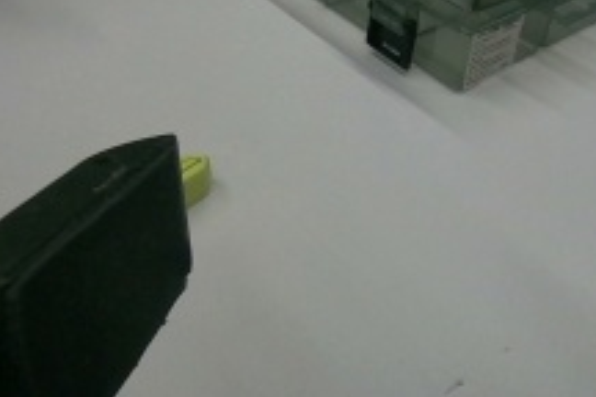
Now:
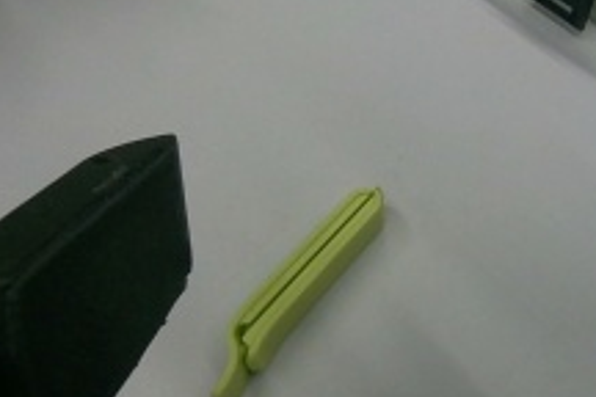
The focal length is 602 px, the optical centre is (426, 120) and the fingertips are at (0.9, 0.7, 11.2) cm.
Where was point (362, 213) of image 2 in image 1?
[188, 171]
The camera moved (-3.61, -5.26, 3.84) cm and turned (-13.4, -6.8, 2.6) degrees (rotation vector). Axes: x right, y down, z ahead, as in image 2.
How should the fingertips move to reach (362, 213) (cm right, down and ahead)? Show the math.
Match in image 1: (188, 171)
Lens distortion: small
Without the rotation = (188, 171) rotated by (13.4, 6.8, -2.6) degrees = (266, 39)
Disparity in y = 39 - 213 = -174 px
Pixels from centre = 39 - 120 = -81 px
Depth = (focal length * move down - pixels from centre * move ahead) / disparity = (602 * (-5.26) - (-81) * 3.84) / (-174) = (-3166.52 - (-311.04)) / (-174) = -2855.48 / (-174) = 16.4 cm
Right of the camera = (x - centre x) * depth / focal length = (362 - 426) * 16.4 / 602 = -1.7 cm
Down from the camera = (y - centre y) * depth / focal length = (213 - 120) * 16.4 / 602 = 2.5 cm
From the fingertips = (right, down, depth) - fingertips = (-1.7, 2.5, 16.4) - (0.9, 0.7, 11.2) = (-2.6, 1.8, 5.2) cm
If I closed now, would that point be between the fingertips? no
